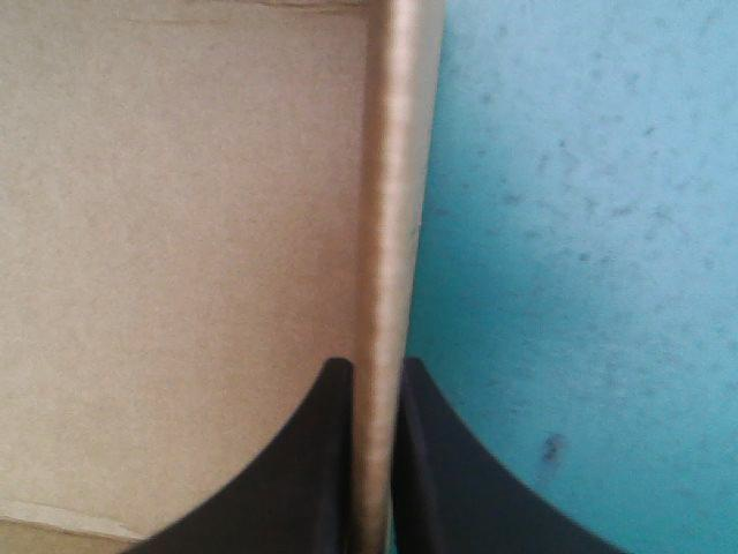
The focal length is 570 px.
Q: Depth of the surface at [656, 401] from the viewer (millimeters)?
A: 162 mm.
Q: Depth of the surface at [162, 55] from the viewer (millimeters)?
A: 158 mm.
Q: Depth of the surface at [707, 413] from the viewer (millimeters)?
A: 160 mm.
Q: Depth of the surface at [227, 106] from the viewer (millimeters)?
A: 158 mm.
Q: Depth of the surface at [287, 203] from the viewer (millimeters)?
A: 162 mm.
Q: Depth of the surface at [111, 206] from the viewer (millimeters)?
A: 170 mm.
